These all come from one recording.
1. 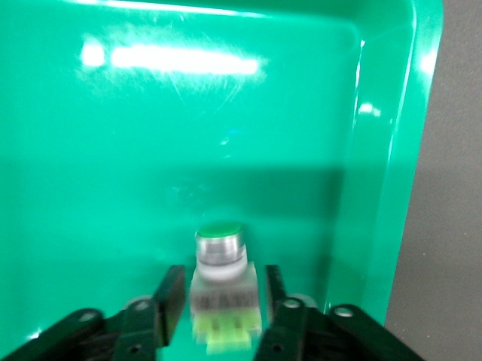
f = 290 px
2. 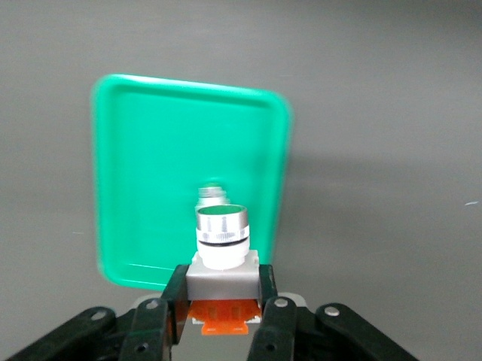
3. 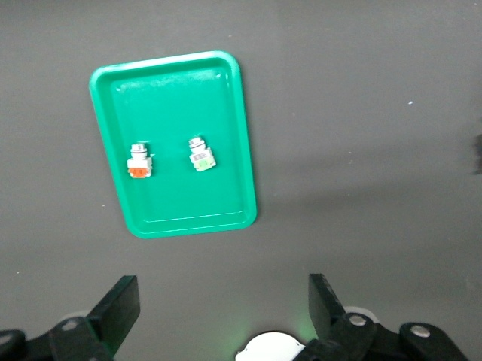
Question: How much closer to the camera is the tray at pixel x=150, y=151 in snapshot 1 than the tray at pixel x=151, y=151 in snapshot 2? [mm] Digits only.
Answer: 271

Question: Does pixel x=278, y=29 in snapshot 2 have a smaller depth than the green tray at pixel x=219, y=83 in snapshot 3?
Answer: yes

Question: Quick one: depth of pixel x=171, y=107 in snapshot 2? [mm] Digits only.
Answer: 417

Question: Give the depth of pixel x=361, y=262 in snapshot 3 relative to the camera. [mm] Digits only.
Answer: 633

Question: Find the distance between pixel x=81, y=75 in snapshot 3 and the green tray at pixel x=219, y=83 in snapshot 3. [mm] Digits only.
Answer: 250

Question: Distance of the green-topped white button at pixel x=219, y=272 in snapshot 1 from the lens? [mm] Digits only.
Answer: 161

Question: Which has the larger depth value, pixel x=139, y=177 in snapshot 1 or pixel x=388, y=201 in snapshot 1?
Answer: pixel x=139, y=177 in snapshot 1

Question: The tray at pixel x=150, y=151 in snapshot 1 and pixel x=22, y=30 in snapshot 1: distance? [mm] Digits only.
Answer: 89

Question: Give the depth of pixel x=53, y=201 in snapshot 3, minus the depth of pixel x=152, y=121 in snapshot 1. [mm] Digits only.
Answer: 439

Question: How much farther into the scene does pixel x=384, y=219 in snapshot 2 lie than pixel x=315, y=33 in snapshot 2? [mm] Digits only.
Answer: 76

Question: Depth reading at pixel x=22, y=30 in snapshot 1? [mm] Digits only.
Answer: 151

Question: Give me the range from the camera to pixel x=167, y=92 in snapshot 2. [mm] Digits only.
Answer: 401

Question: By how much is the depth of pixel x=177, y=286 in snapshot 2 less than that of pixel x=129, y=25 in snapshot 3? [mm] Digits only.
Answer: 361

